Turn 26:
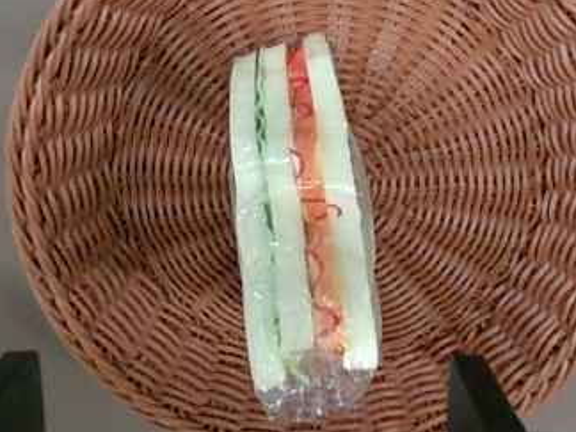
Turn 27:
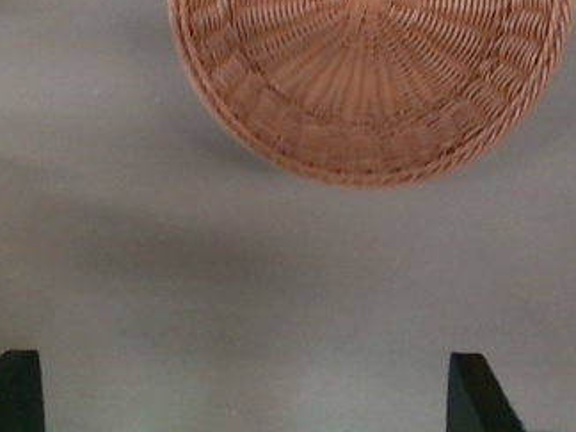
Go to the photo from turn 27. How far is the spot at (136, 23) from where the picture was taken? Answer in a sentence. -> The camera is 564 mm from the spot at (136, 23).
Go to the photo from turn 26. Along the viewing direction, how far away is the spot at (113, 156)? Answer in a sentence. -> It's 357 mm away.
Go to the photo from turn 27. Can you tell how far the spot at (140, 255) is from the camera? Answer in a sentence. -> It's about 663 mm away.
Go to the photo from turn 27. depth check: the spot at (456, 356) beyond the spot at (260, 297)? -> no
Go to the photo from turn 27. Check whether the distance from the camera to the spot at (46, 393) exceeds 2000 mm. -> no
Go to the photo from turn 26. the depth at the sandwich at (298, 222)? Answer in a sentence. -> Its depth is about 270 mm.
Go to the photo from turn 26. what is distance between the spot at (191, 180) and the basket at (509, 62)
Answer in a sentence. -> They're about 169 mm apart.
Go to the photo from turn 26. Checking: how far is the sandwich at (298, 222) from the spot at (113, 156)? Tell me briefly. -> 132 mm
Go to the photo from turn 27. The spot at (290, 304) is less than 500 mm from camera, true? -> no
